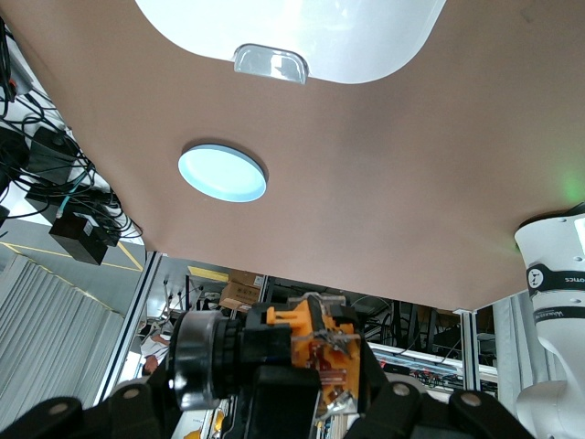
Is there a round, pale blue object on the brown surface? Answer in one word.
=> Yes
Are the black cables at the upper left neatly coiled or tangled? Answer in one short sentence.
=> The black cables are tangled.
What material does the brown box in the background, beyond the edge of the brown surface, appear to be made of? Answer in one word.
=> Cardboard
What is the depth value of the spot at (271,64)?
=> 0.307 m
